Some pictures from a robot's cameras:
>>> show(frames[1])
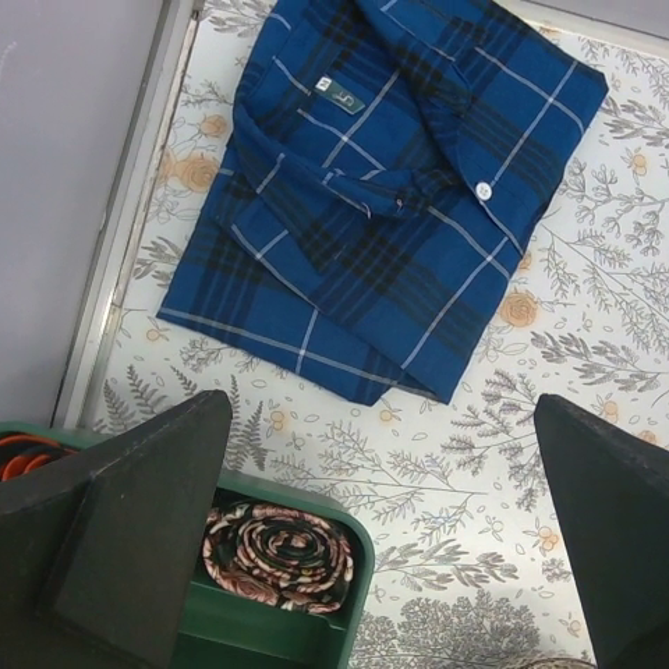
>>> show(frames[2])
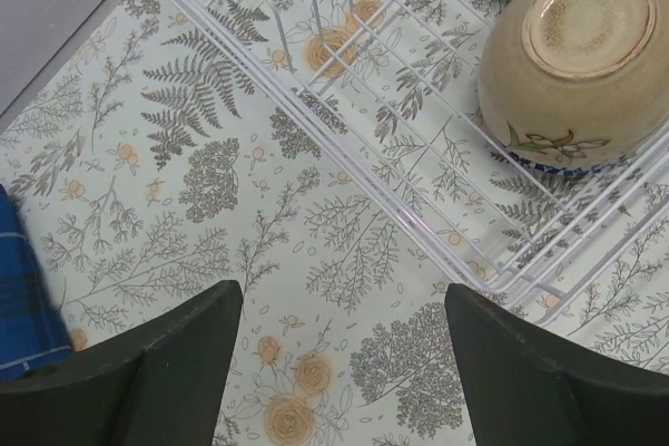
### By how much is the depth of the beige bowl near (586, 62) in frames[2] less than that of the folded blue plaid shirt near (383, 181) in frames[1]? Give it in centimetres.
16.2 cm

